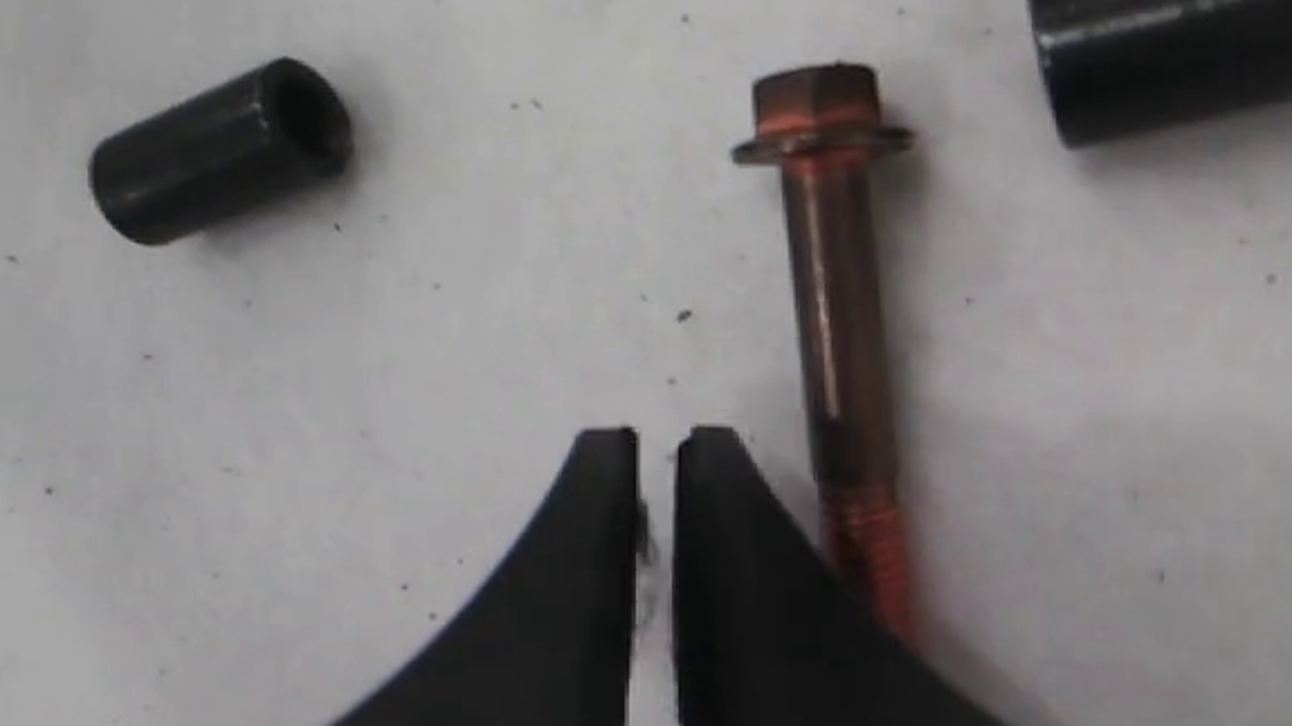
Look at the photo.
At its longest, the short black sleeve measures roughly 3.8 cm.
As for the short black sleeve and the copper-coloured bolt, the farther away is the short black sleeve.
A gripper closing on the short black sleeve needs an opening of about 1.7 cm.
